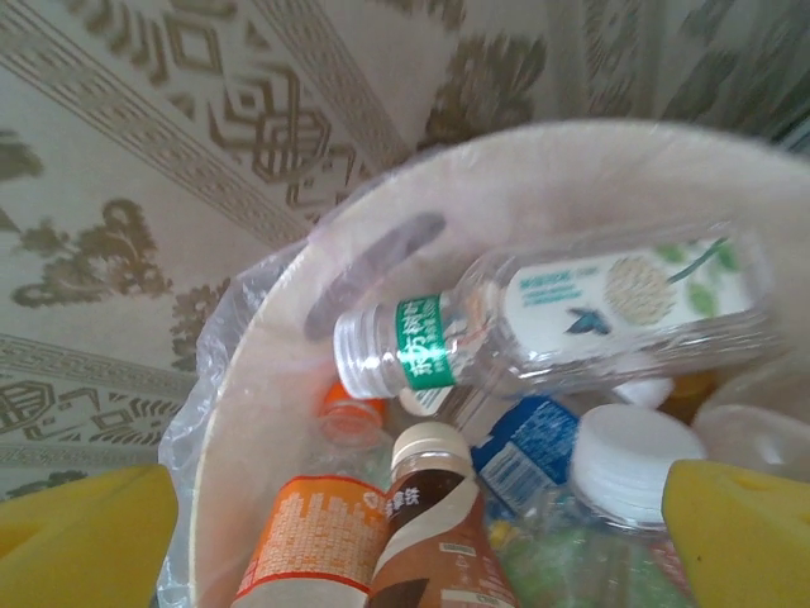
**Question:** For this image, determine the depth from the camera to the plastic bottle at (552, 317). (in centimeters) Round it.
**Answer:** 18 centimeters or so.

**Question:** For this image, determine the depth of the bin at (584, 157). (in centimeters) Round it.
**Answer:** 19 centimeters or so.

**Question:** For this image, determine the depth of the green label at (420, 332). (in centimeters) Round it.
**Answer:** 21 centimeters or so.

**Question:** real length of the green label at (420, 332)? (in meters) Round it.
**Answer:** It measures roughly 0.04 meters.

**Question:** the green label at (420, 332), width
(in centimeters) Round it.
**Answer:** 2 centimeters or so.

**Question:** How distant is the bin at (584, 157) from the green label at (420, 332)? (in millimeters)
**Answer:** approx 94 millimeters

